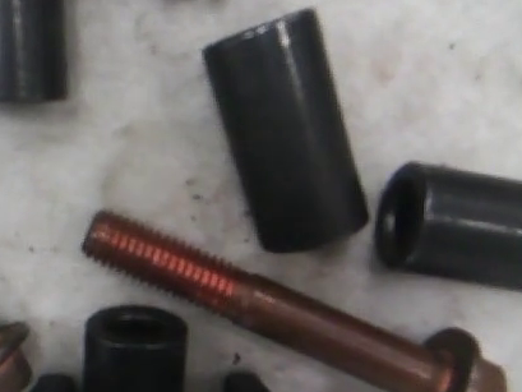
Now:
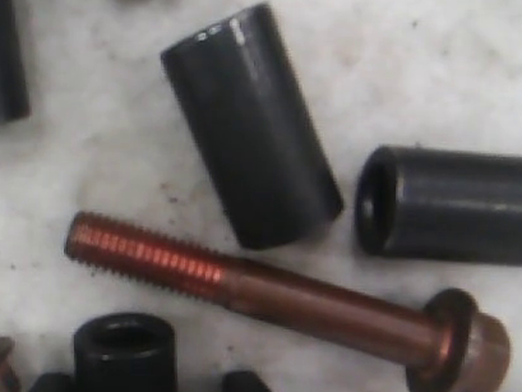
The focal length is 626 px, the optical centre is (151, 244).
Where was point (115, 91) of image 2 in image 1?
[152, 83]
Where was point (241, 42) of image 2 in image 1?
[286, 45]
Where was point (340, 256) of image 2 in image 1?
[357, 266]
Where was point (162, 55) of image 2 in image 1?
[204, 52]
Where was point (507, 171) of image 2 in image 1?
out of view
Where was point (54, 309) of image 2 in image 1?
[67, 295]
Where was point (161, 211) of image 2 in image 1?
[184, 207]
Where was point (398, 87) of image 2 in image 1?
[430, 106]
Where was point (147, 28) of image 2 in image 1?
[190, 25]
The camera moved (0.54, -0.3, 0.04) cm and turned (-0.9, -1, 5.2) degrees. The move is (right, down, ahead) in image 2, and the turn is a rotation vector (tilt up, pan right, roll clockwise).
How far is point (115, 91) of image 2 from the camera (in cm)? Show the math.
Match in image 1: (152, 83)
Lens distortion: small
Without the rotation = (152, 83) rotated by (0.9, 1, -5.2) degrees = (148, 73)
Shift in x = 148 − 115 = 33 px
Pixels from centre = 148 − 151 = -3 px
Depth = (focal length × move right − pixels from centre × move ahead) ÷ shift = (626 × 0.54 − (-3) × 0.04) ÷ 33 = (338.04 − (-0.12)) ÷ 33 = 338.16 ÷ 33 = 10.2 cm
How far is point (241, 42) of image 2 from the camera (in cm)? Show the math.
Match in image 1: (286, 45)
Lens distortion: small
Without the rotation = (286, 45) rotated by (0.9, 1, -5.2) degrees = (279, 21)
Shift in x = 279 − 241 = 38 px
Pixels from centre = 279 − 151 = 128 px
Depth = (focal length × move right − pixels from centre × move ahead) ÷ shift = (626 × 0.54 − 128 × 0.04) ÷ 38 = (338.04 − 5.12) ÷ 38 = 332.92 ÷ 38 = 8.8 cm
